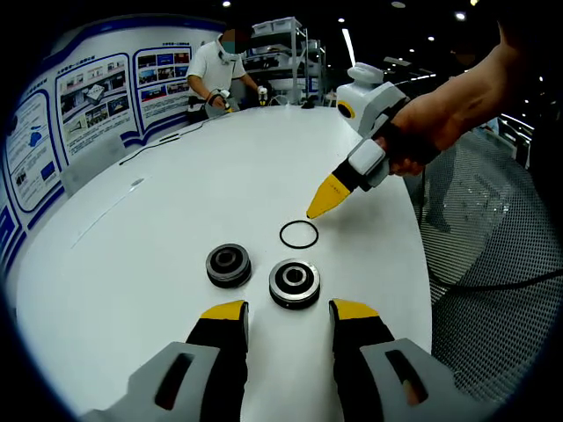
<question>What's the distance to the point at (407, 264) from the camera position?</question>
<answer>0.166 m</answer>
<question>What's the distance to the point at (248, 71) from the camera position?</question>
<answer>1.912 m</answer>
<question>What's the distance to the point at (385, 248) from the camera position?</question>
<answer>0.187 m</answer>
<question>What's the distance to the point at (381, 229) from the camera position?</question>
<answer>0.211 m</answer>
<question>What's the distance to the point at (151, 166) from the camera position?</question>
<answer>0.457 m</answer>
<question>What's the distance to the point at (211, 168) from the camera position?</question>
<answer>0.382 m</answer>
<question>Based on this photo, what's the distance between the point at (407, 264) and the point at (385, 248)?</question>
<answer>0.033 m</answer>
<question>Range to the point at (323, 134)?</question>
<answer>0.573 m</answer>
